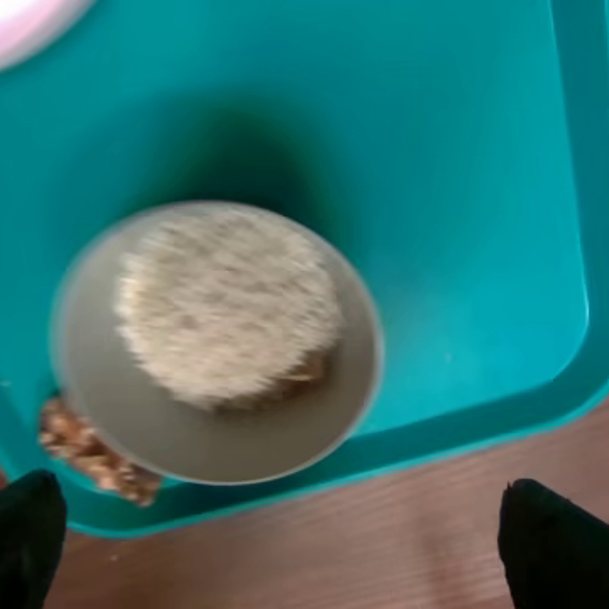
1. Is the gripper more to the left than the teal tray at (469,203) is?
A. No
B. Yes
B
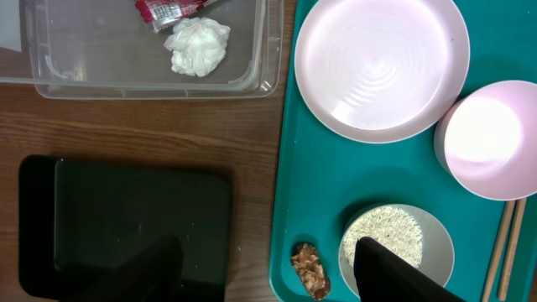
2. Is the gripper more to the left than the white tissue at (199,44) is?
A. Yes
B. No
B
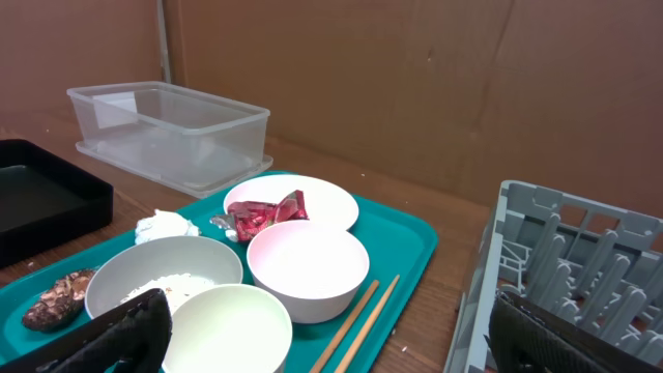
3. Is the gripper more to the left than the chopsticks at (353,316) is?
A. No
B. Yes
B
